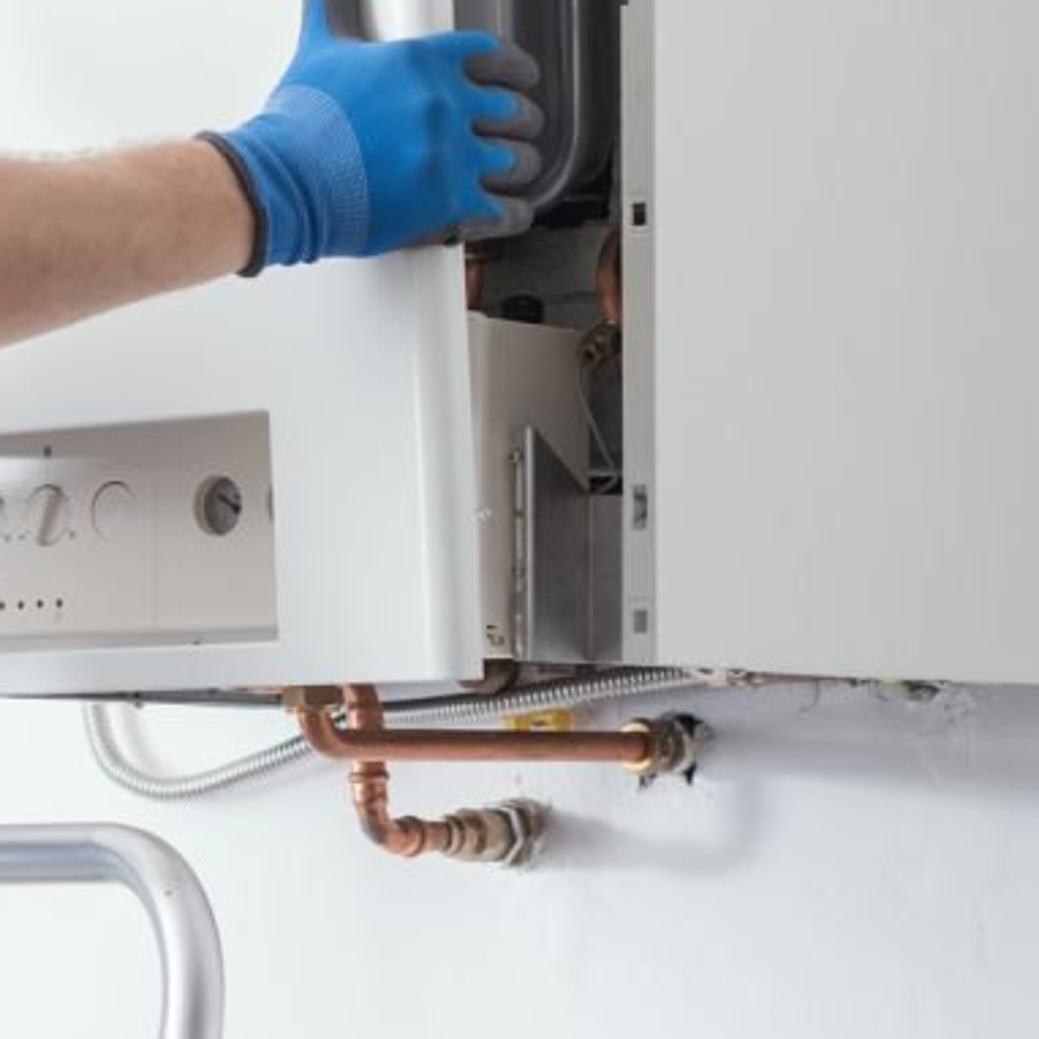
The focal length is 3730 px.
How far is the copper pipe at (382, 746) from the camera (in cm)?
225.8
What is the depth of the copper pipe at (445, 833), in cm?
237.1
